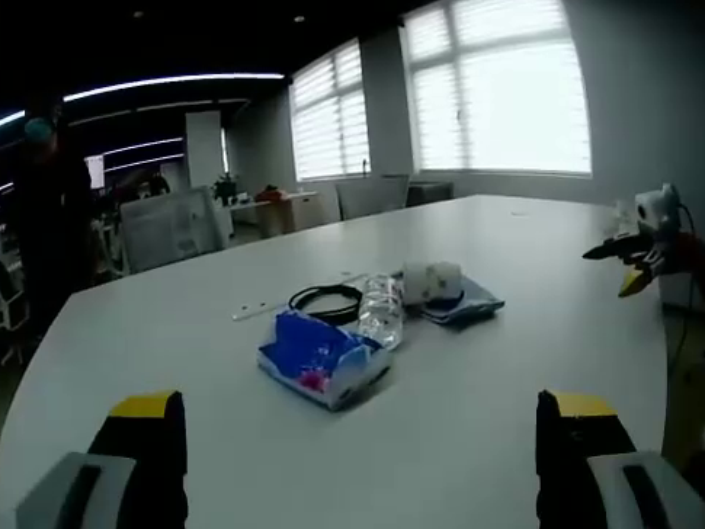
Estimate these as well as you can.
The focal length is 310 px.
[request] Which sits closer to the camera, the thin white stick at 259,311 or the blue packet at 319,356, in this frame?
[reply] the blue packet
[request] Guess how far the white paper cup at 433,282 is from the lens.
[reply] 0.422 metres
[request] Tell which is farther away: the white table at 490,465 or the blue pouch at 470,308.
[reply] the blue pouch
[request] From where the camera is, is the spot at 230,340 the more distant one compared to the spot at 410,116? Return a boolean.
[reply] false
